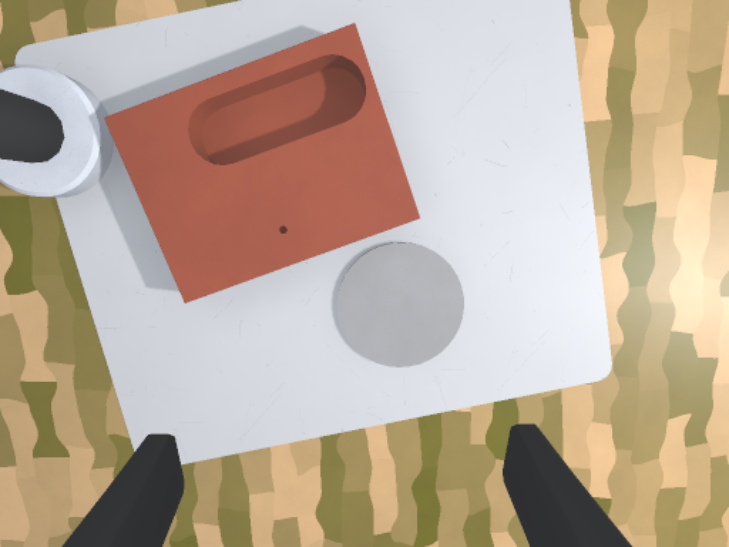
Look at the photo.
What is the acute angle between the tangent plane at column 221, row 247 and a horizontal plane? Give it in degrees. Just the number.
0

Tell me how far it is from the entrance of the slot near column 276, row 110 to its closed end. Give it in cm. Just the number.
2.6

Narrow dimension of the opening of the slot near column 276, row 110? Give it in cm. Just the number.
4.4

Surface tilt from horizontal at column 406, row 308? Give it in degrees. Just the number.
0

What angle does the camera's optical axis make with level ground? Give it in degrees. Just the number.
81

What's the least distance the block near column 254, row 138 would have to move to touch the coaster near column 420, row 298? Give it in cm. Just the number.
1.2

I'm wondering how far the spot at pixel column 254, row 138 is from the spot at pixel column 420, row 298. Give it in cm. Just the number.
17.5

